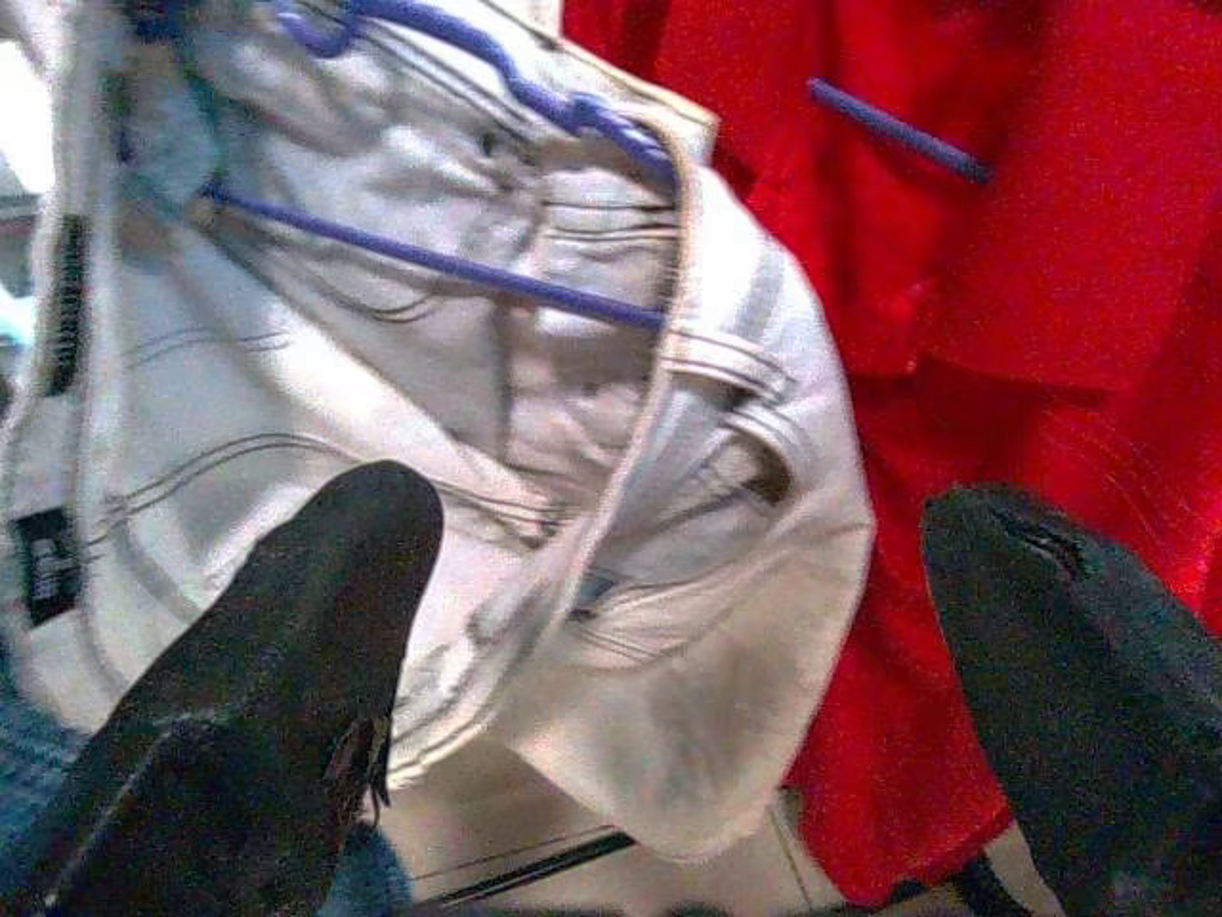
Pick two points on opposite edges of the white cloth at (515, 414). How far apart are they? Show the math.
True size ≈ 27.6 cm
Edge pixels: (42, 311), (863, 491)
Size in the image = √((863 − 42)² + (491 − 311)²) = 841 px
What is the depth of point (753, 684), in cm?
38.8
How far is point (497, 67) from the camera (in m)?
0.220
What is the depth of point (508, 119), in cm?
24.7
